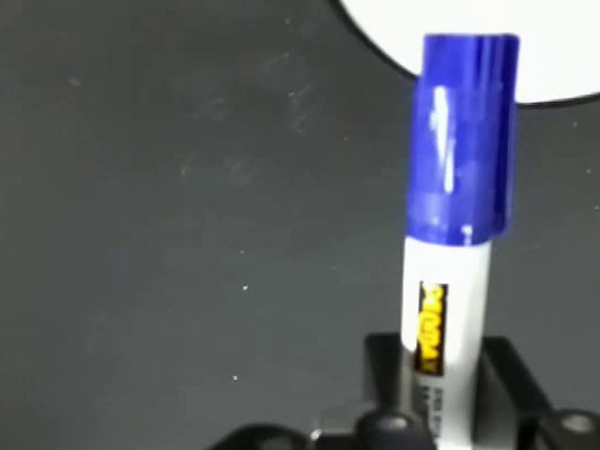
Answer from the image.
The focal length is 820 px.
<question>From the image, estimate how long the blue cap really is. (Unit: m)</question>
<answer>0.036</answer>
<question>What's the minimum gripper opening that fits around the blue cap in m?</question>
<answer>0.017</answer>
